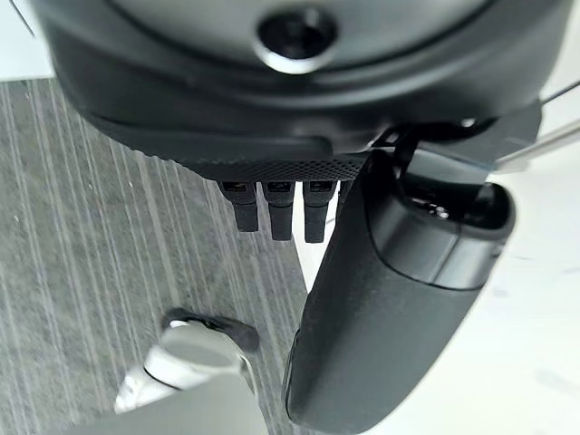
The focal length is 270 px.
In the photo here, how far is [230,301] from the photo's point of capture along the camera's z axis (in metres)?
0.597

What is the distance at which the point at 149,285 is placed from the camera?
547 mm

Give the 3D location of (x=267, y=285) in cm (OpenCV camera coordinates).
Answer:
(-8.2, 13.3, 63.3)

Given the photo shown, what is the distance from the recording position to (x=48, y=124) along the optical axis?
54.0 centimetres

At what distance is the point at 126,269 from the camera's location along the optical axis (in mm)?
537

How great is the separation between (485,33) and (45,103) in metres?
0.781

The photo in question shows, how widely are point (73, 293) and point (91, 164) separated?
0.819 ft

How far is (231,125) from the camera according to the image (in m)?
0.055

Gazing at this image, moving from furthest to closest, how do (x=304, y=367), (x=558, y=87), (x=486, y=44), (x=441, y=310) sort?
1. (x=558, y=87)
2. (x=304, y=367)
3. (x=441, y=310)
4. (x=486, y=44)

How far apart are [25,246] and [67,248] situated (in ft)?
0.213

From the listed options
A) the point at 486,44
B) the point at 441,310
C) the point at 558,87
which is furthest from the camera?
the point at 558,87

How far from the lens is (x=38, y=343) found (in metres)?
0.488

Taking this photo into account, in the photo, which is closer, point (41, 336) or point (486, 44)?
point (486, 44)

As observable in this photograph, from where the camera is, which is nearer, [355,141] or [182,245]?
[355,141]

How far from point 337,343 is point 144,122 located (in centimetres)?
6.9

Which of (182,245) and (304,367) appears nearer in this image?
(304,367)

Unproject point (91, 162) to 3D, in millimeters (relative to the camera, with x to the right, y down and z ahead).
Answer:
(-421, -130, 547)

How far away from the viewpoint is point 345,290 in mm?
69

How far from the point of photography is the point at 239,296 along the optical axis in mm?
604

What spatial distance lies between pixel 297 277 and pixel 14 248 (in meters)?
0.540

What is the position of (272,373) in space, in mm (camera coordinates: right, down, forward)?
(-70, 326, 619)

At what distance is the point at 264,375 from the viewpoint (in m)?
0.613

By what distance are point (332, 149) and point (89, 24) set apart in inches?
1.85
